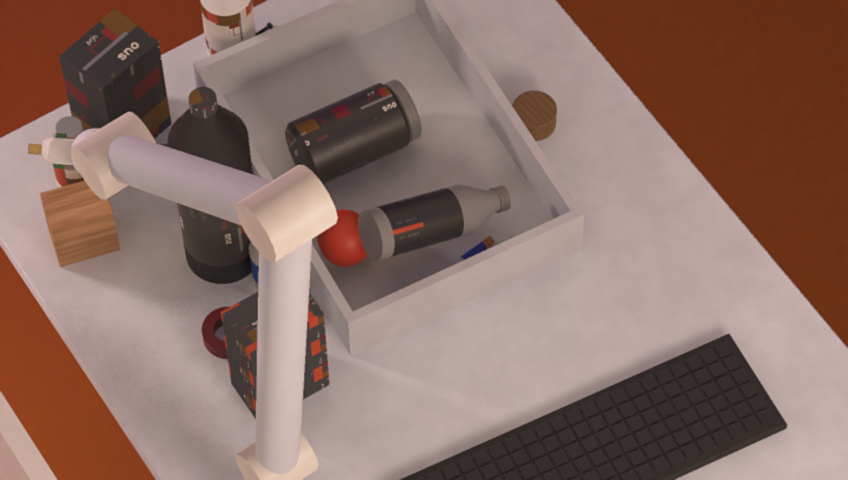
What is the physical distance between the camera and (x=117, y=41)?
3.082m

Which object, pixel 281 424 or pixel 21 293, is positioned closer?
pixel 281 424

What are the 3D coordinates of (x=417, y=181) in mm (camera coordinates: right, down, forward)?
(-8, -69, 3176)

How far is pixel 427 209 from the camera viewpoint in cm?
304.6

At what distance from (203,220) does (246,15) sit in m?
0.315

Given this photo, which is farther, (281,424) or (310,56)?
(310,56)

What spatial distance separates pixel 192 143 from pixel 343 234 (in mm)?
250

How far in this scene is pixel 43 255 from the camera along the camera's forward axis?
3.131 metres

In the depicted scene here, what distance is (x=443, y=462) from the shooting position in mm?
2970

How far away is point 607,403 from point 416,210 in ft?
0.997

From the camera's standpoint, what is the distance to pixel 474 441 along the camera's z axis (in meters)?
2.999

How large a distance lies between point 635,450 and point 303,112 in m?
0.595

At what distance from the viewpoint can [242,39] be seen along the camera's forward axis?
3221 millimetres

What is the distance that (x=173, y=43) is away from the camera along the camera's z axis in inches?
162.19

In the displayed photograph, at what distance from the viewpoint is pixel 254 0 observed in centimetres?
416.1

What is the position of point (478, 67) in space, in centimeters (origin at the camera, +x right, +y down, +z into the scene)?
(6.4, -20.2, 317.3)

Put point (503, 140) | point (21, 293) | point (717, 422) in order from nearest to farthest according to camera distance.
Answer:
point (717, 422) → point (503, 140) → point (21, 293)
